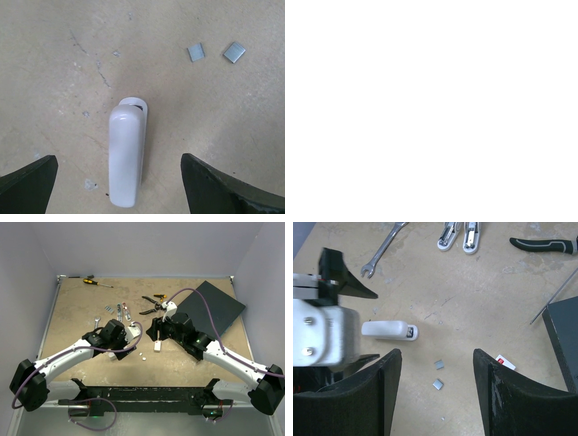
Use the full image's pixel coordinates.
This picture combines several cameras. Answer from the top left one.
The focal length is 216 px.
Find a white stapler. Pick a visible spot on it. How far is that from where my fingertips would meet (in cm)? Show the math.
Where the fingertips would meet: pixel (119, 159), depth ~ 14.8 cm
White stapler: pixel (128, 150), depth ~ 18.0 cm
Forward = object depth - fingertip depth = 18.0 - 14.8 = 3.2 cm
Right of the fingertips ~ 0.6 cm
Down from the fingertips ~ -0.1 cm
Straight-line distance = sqrt(forward**2 + right**2 + down**2) = sqrt(3.2**2 + 0.6**2 + (-0.1)**2) = 3.3 cm
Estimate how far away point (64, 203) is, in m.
0.27
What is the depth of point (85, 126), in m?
0.24
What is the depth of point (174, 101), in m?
0.21
